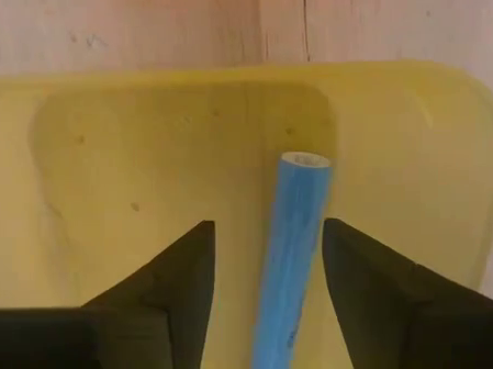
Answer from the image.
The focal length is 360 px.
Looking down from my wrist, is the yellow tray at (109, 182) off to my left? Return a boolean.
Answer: True
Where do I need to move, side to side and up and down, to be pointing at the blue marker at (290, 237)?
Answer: 0.8 centimetres to the right / 0.9 centimetres down.
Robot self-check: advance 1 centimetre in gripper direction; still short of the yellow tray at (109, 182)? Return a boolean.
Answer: True
